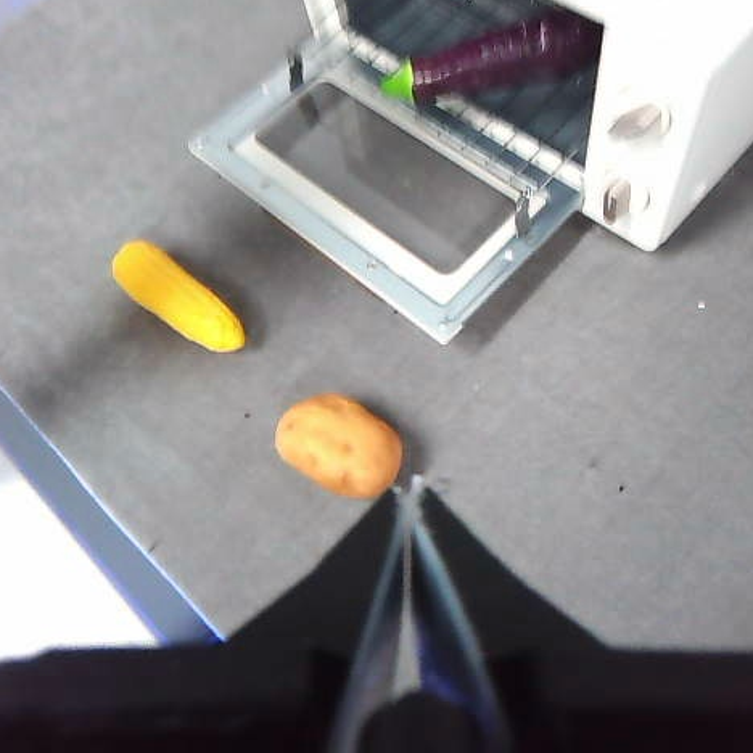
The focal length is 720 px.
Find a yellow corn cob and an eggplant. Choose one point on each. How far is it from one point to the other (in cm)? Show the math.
Yellow corn cob: pixel (177, 295), depth ≈ 56.0 cm
Eggplant: pixel (494, 57), depth ≈ 52.5 cm
Offset across the image ≈ 29.3 cm
Depth offset = 56.0 − 52.5 = 3.5 cm
Straight-line distance = √(offset across the image² + depth offset²) = √(29.3² + 3.5²) = 29.5 cm
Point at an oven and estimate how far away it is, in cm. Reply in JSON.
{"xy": [721, 78], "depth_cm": 40.5}
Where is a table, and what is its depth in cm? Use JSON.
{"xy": [721, 385], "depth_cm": 52.3}
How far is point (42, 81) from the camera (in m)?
0.728
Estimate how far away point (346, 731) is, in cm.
7.7
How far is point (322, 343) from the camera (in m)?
0.575
